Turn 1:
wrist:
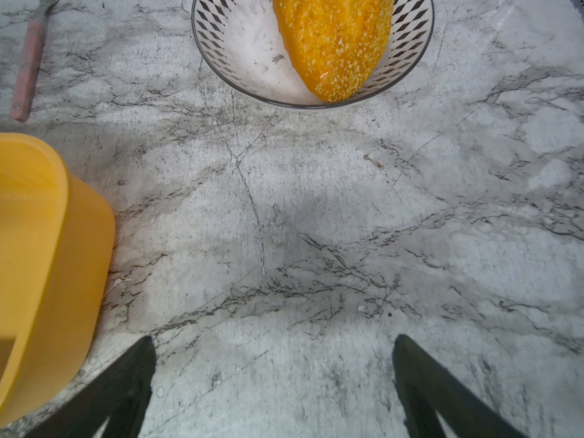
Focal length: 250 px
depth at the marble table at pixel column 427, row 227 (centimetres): 20
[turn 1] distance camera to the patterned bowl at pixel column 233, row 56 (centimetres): 23
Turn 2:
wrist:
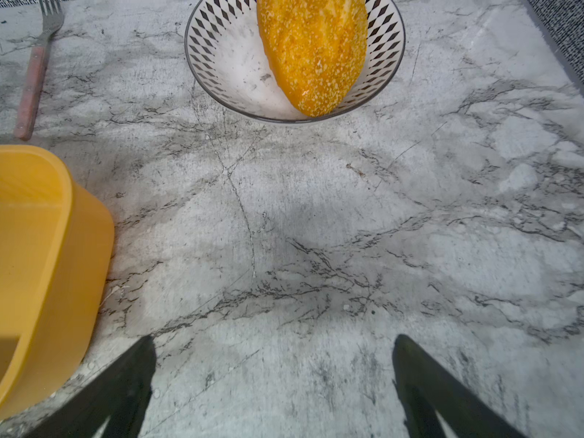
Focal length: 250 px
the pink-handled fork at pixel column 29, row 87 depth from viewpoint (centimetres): 25
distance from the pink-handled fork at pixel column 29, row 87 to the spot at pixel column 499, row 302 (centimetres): 49
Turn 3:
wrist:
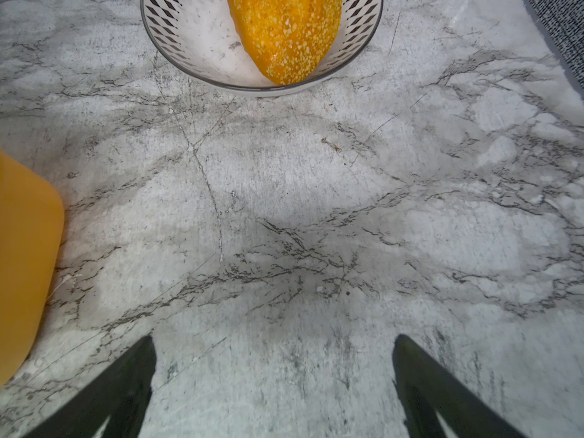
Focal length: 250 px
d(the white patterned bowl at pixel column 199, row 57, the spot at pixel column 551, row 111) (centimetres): 32
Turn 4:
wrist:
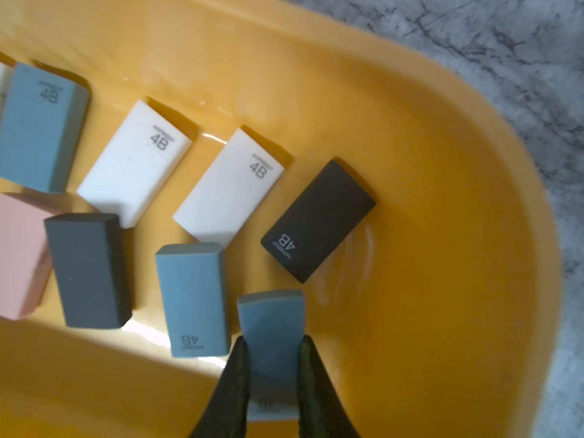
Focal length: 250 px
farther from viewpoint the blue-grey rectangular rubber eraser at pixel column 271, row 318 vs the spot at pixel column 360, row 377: spot at pixel column 360, row 377
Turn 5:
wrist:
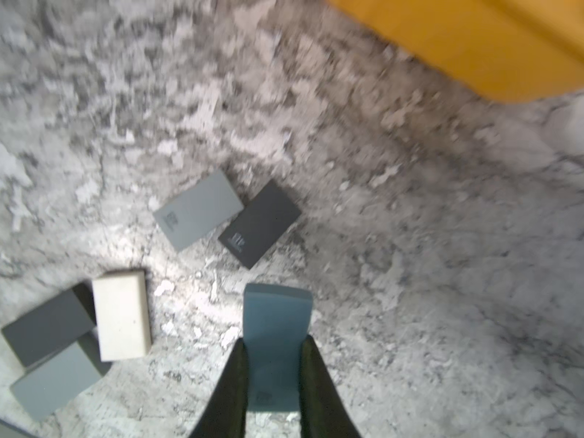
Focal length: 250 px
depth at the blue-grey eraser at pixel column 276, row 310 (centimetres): 8
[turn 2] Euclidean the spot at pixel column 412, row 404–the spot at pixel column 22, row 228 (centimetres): 31
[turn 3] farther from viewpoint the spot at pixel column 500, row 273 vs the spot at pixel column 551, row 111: spot at pixel column 551, row 111
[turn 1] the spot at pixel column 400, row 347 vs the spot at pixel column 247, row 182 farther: spot at pixel column 247, row 182
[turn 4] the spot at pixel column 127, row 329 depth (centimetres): 11
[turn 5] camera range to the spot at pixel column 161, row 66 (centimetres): 13
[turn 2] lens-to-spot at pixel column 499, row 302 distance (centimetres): 20
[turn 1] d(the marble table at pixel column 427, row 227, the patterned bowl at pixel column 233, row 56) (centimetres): 22
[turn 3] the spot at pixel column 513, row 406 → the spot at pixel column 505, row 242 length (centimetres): 10
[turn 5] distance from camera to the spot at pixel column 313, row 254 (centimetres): 15
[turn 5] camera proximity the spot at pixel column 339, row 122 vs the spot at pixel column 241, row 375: spot at pixel column 241, row 375
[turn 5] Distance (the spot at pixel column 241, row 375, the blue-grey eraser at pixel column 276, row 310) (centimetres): 2
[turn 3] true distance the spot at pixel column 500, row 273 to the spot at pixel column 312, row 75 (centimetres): 20
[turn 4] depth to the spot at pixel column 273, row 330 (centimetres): 9
